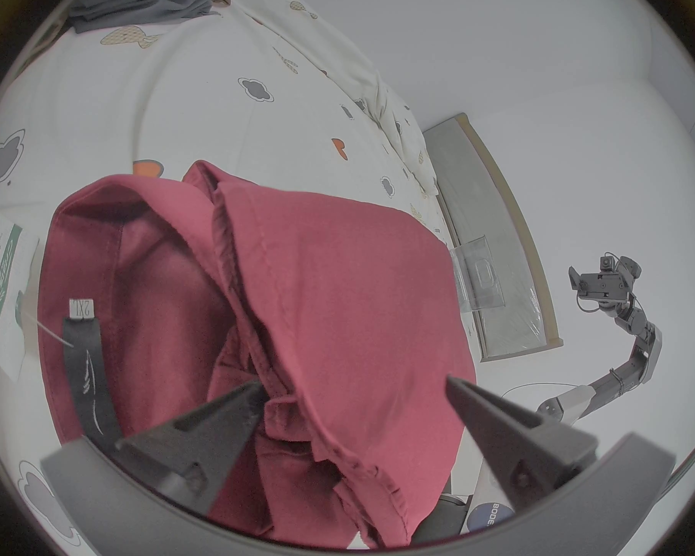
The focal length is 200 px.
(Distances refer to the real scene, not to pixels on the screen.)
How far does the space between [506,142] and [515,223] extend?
64.3cm

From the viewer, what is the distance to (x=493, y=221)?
863 millimetres

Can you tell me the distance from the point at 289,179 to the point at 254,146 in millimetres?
44

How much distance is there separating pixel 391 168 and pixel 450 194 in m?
0.775

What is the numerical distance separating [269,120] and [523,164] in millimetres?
1454

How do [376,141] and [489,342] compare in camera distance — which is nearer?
[376,141]

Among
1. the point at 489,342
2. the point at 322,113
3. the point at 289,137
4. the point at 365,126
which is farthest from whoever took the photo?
the point at 489,342

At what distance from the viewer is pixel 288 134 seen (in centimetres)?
18.5

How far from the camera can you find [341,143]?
0.910 ft

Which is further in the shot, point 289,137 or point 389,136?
point 389,136

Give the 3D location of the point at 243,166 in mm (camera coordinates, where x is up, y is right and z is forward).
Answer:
(86, -81, 133)

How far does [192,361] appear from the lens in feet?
0.224

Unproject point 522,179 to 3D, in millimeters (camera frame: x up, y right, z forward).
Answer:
(604, 1044, 865)

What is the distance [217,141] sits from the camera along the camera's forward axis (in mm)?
118

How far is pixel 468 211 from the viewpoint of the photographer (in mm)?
949

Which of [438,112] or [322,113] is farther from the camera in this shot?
[438,112]

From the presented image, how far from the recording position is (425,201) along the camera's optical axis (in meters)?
0.669

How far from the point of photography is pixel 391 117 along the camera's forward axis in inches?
19.18

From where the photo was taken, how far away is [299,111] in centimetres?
21.4

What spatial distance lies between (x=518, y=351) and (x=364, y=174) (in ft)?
3.457

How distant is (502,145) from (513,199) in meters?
0.455

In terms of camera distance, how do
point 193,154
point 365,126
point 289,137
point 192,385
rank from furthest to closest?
1. point 365,126
2. point 289,137
3. point 193,154
4. point 192,385

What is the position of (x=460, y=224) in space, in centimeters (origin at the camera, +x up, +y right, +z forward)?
(29.4, 61.7, 97.5)
